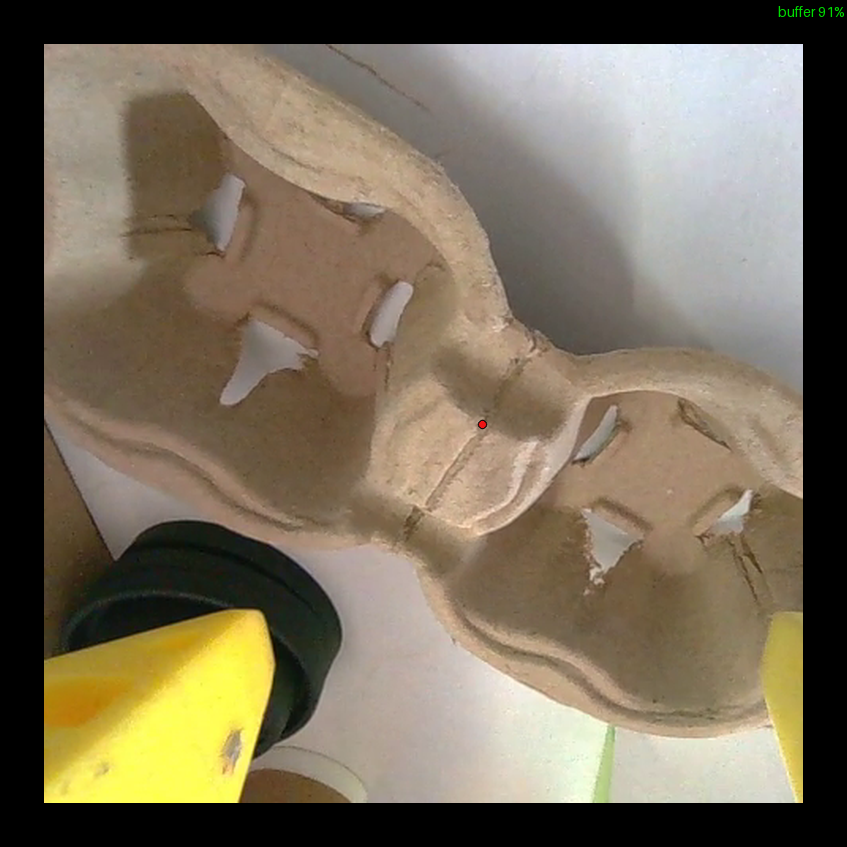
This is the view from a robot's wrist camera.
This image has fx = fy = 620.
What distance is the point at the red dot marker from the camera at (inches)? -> 4.8
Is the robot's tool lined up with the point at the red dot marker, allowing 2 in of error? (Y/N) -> Y
